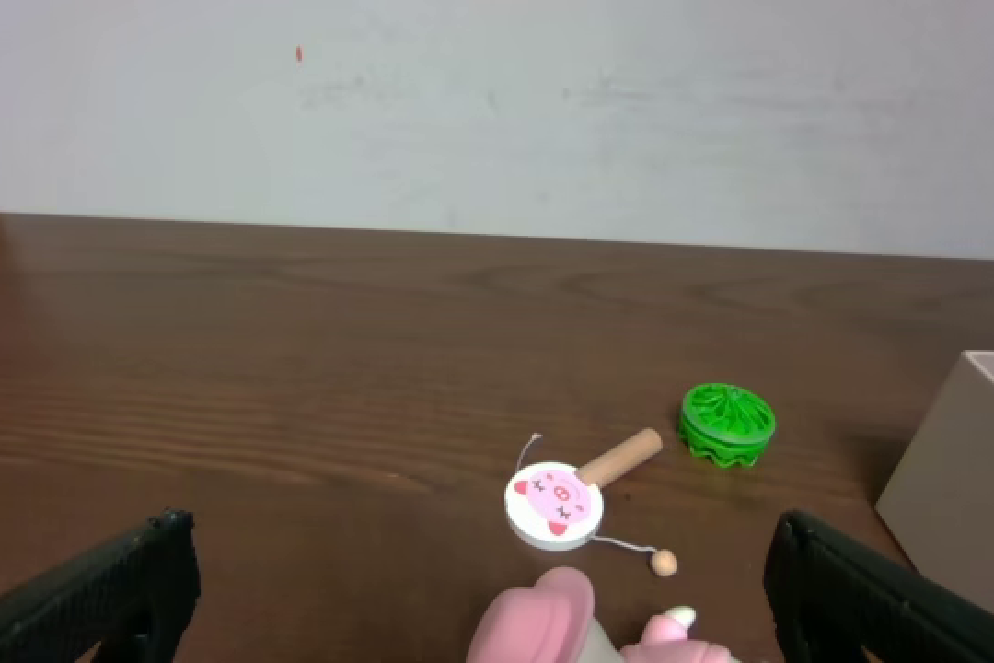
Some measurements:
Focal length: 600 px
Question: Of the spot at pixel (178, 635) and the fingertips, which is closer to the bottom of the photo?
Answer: the spot at pixel (178, 635)

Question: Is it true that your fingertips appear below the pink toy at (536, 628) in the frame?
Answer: no

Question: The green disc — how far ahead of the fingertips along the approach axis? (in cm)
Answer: 21.3 cm

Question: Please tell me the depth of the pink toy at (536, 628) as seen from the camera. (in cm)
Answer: 20.1 cm

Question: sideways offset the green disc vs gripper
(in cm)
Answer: 14.5 cm to the right

